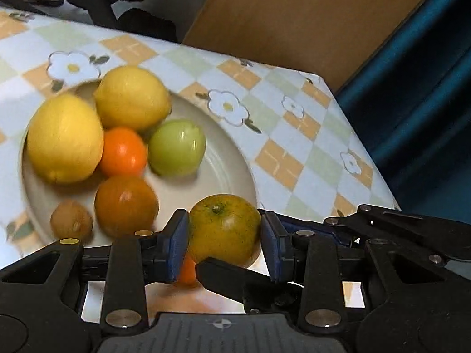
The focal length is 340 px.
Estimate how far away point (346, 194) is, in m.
0.411
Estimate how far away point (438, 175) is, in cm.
49.6
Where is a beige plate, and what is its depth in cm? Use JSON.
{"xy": [224, 172], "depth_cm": 31.5}
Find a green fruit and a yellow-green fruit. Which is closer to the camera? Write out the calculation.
Green fruit: pixel (176, 148), depth ≈ 26.3 cm
Yellow-green fruit: pixel (66, 129), depth ≈ 20.3 cm
Compare the depths: 20.3 < 26.3
Closer to the camera: yellow-green fruit
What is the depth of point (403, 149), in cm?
58.1
